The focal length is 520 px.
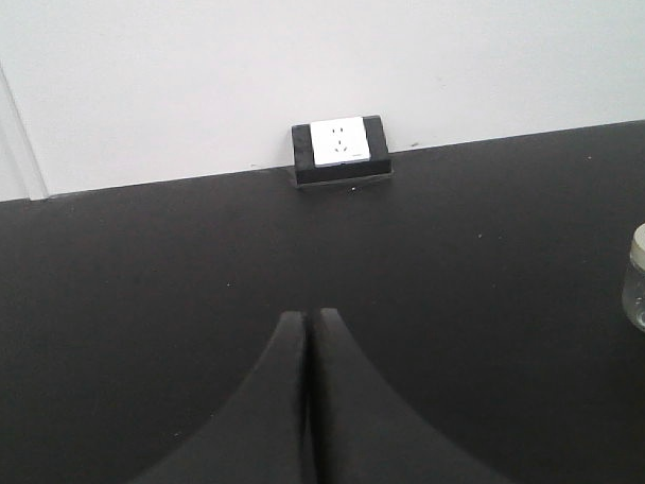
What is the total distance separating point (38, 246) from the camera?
2.310 ft

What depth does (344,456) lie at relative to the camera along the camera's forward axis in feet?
0.213

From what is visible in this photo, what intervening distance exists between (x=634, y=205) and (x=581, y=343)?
0.278 meters

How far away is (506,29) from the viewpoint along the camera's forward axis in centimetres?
78.4

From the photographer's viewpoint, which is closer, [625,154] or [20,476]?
[20,476]

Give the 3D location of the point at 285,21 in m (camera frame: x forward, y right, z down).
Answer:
(0.757, -0.055, -0.329)

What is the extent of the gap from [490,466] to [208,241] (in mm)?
432

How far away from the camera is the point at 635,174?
702 millimetres

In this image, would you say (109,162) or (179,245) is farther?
(109,162)

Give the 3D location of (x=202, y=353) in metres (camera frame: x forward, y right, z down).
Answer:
(0.480, -0.111, 0.103)

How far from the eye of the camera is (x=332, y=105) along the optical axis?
0.827 m

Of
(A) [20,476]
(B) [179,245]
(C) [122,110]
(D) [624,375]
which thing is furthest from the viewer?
(C) [122,110]

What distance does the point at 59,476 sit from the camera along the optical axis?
0.380 m

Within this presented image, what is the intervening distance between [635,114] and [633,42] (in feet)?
0.395

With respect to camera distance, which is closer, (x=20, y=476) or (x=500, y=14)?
(x=20, y=476)

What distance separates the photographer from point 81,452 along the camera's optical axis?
397mm

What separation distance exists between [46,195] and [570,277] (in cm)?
79.2

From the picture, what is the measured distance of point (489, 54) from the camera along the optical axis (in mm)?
802

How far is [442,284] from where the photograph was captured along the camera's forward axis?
53.4 centimetres

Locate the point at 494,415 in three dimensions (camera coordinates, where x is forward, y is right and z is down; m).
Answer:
(0.391, 0.126, 0.126)

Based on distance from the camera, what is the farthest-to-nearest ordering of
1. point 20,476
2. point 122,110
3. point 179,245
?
point 122,110 > point 179,245 > point 20,476

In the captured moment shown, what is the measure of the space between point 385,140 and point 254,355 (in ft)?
1.643

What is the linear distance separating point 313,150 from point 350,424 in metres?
0.742
